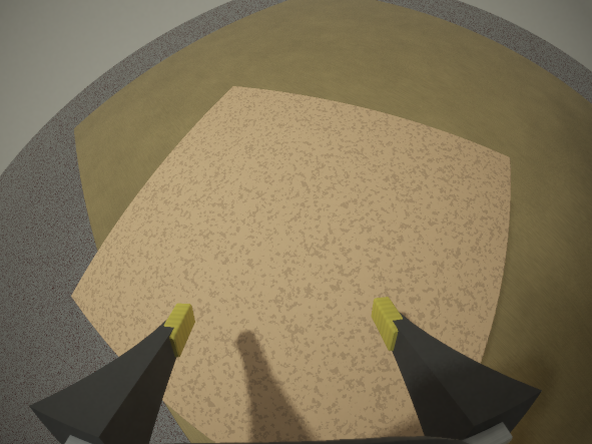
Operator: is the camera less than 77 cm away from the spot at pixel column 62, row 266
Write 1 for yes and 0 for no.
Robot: 0
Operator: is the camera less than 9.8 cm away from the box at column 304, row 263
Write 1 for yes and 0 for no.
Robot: 0
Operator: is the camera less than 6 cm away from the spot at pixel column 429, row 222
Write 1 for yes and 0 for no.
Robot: 0
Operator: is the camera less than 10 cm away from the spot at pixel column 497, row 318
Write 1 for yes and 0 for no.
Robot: 0
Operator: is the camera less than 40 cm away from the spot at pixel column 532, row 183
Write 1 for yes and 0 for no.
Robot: 1
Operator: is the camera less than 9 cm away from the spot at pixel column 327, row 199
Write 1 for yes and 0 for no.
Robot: 0
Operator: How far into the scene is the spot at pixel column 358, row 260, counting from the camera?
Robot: About 13.4 cm.
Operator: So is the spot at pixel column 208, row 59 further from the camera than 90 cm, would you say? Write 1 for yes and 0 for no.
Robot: 0
